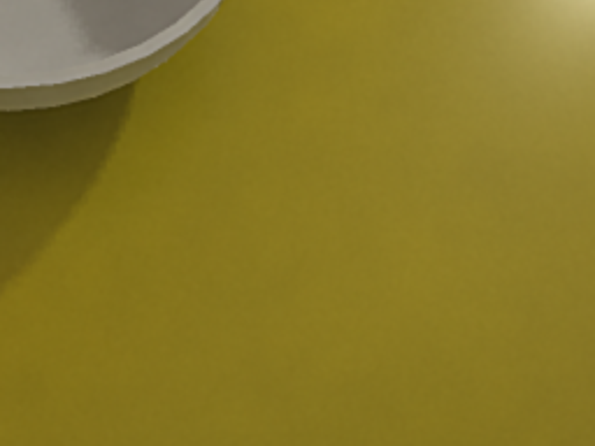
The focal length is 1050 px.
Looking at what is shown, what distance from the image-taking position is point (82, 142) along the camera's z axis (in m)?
0.230

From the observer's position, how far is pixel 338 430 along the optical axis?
21.2 centimetres

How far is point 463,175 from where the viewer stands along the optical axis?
24.6 cm

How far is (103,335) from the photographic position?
0.210 metres

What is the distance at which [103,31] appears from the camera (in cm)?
24.0

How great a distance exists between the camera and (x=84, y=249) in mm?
218
